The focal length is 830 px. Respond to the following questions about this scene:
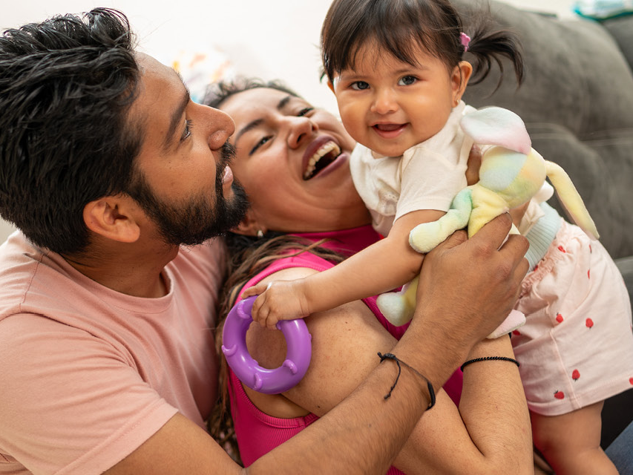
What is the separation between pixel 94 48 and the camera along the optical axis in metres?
1.04

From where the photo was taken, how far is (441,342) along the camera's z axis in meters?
1.07

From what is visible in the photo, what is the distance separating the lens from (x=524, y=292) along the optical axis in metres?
1.25

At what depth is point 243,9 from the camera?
8.30 ft

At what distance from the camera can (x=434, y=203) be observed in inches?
42.9

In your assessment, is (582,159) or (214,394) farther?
(582,159)

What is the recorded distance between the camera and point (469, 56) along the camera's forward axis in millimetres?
1464

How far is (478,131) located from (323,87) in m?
1.41

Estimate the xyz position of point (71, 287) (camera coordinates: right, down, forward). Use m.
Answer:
(-0.33, 0.07, 1.08)

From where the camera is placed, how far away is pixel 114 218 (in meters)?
1.12

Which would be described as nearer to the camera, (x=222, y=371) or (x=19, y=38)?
(x=19, y=38)

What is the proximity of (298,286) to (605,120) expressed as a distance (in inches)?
45.2

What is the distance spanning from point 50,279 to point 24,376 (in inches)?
6.6

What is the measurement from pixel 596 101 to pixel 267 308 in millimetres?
1161

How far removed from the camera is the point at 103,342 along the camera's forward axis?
1.03 m

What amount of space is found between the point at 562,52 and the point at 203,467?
128 cm

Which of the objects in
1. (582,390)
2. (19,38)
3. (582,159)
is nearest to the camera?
(19,38)

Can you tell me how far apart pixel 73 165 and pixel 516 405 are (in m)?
0.64

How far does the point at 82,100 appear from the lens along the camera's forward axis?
1.01 m

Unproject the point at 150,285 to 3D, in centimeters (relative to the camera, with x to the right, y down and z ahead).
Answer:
(-25, 7, 123)

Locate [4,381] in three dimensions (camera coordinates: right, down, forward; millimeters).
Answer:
(-362, 168, 929)

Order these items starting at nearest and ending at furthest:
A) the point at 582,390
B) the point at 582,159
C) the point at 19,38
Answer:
1. the point at 19,38
2. the point at 582,390
3. the point at 582,159

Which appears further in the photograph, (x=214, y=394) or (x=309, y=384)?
(x=214, y=394)
